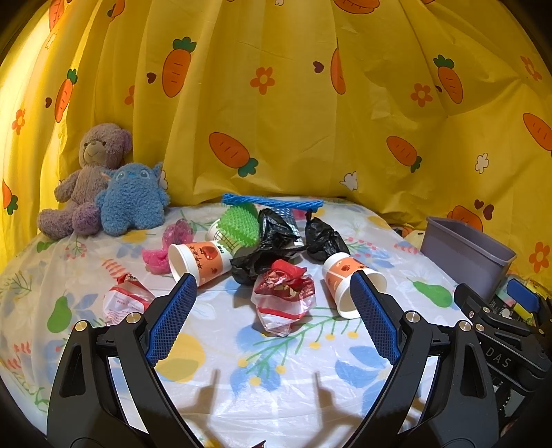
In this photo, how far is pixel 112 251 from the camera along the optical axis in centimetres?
33.3

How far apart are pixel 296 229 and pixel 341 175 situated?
0.28 m

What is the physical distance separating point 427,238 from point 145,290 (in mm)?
523

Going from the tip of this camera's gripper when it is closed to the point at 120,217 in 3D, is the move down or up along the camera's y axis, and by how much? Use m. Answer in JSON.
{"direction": "up", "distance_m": 0.039}

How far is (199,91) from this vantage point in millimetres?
391

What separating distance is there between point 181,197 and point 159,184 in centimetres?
7.8

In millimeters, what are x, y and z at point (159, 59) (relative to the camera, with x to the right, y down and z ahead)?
(-293, -413, 364)

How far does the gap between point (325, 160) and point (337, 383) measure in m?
0.48

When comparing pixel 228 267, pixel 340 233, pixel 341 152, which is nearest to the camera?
pixel 228 267

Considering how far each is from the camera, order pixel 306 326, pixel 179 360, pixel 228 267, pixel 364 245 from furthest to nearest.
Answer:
pixel 364 245, pixel 228 267, pixel 306 326, pixel 179 360

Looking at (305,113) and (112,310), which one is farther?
(305,113)

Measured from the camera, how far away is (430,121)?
0.51 meters

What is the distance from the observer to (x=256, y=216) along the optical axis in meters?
0.35

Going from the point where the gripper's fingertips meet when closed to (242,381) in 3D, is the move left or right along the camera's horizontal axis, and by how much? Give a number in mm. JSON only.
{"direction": "left", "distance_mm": 30}

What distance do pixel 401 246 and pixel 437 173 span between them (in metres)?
0.42

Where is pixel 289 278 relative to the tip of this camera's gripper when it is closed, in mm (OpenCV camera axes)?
(17, 24, 71)

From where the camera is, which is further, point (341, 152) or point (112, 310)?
point (341, 152)

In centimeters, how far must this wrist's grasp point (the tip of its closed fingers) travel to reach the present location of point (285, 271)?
7.7

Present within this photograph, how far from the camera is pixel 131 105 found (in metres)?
0.46

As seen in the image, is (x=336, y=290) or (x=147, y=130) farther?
(x=147, y=130)

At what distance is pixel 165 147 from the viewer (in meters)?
0.51

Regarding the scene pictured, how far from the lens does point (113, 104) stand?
433mm

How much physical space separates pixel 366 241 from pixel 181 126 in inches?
19.16

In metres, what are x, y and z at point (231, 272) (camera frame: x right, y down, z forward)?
(-0.064, 0.080, 0.312)

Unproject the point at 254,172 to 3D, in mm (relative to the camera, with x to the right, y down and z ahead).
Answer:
(-54, -139, 603)

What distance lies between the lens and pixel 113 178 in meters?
0.41

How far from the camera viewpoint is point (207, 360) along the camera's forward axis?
17.8 centimetres
